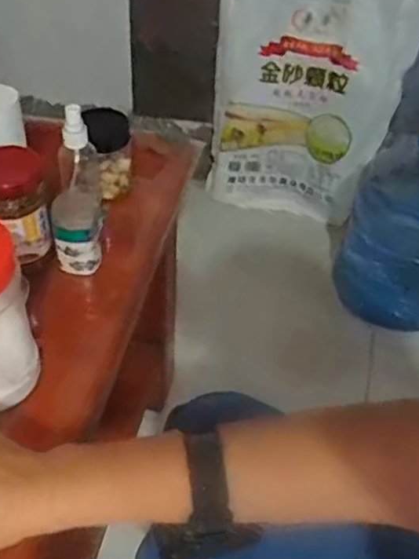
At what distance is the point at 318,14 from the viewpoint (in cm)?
124.5

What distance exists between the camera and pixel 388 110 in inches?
52.67

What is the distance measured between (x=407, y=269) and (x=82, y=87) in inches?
40.32

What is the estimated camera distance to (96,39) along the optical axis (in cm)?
153.8

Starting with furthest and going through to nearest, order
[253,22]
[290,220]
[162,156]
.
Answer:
[290,220]
[253,22]
[162,156]

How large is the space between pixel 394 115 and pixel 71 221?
946 mm

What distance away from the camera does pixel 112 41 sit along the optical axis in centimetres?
151.7

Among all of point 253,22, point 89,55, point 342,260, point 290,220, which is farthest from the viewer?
point 89,55

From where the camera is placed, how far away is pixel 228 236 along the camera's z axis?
1398 millimetres

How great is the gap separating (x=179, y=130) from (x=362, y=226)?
0.598m

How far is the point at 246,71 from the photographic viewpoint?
4.346ft

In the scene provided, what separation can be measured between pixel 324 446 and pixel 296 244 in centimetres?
109.3

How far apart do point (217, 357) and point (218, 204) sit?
405mm

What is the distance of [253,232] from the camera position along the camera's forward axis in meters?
1.427

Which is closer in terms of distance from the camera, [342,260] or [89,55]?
[342,260]

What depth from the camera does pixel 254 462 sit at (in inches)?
14.55

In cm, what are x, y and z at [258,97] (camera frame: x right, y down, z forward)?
(9.7, -37.5, 134.9)

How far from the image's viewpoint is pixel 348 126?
1.351m

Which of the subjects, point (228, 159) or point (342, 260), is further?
point (228, 159)

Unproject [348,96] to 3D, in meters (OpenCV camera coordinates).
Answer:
(0.272, -0.359, 1.313)

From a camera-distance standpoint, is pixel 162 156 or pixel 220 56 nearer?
pixel 162 156

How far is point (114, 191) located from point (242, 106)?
2.414 feet

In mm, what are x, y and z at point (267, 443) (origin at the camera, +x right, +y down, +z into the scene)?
(35, 100, 371)
